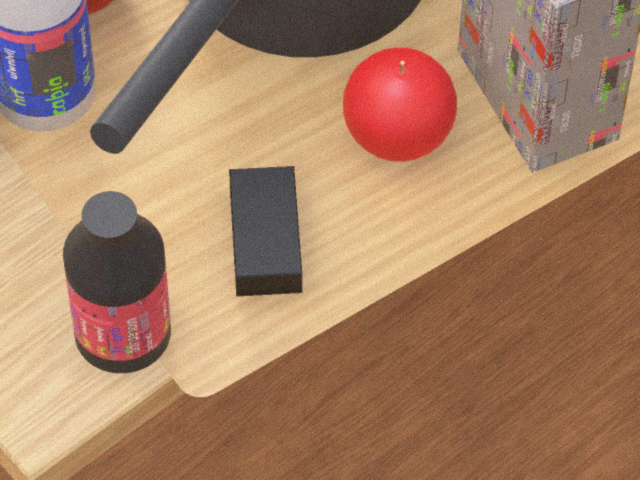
[request] Compute the depth difference, point (308, 381) minus the box at (265, 231). Give it in feet. Format: JSON
[reply] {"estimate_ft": 2.3}
[request] Say whether the bottle at (117, 285) is located less than 3 feet from the camera that shot this. Format: JSON
[reply] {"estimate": false}
[request] How far is the box at (265, 231) to the bottle at (117, 285), in feet? Format: JSON
[reply] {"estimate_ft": 0.4}
